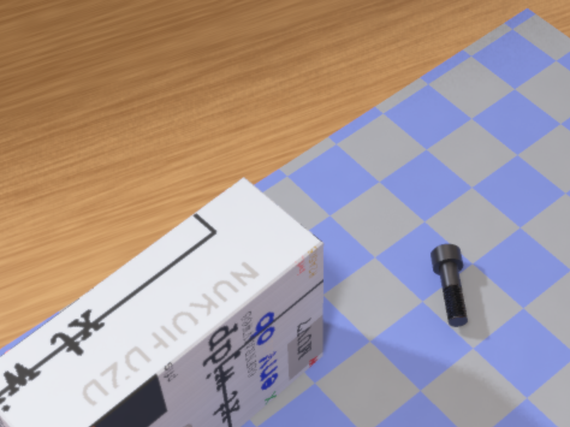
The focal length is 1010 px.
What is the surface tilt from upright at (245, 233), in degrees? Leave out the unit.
90
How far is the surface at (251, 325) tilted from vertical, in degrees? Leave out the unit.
0
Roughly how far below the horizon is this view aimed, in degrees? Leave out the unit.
52
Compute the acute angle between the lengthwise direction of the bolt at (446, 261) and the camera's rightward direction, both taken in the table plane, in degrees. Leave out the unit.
86
